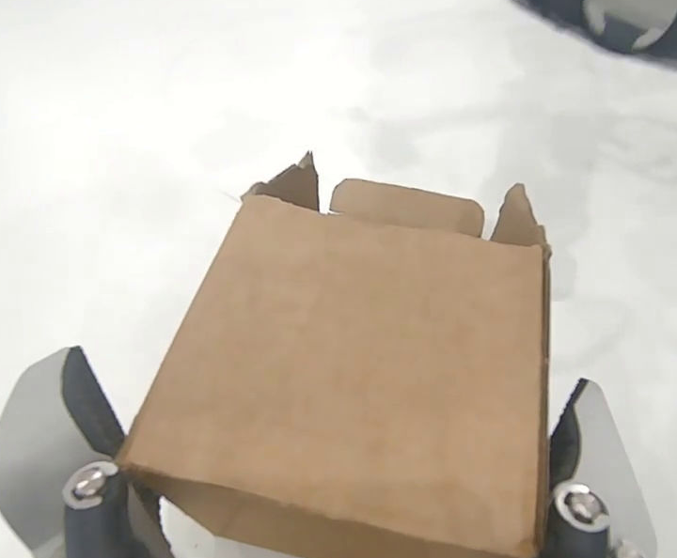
true distance the point at (45, 386) to the point at (181, 467) = 0.03 metres
true distance the point at (236, 377) to the point at (298, 215) = 0.05 metres
true distance the point at (517, 444) to the point at (78, 99) = 0.36 metres
lens-to-point at (296, 342) distance = 0.10 metres
the point at (236, 377) range from camera = 0.09 metres
the point at (181, 467) depth = 0.08 metres
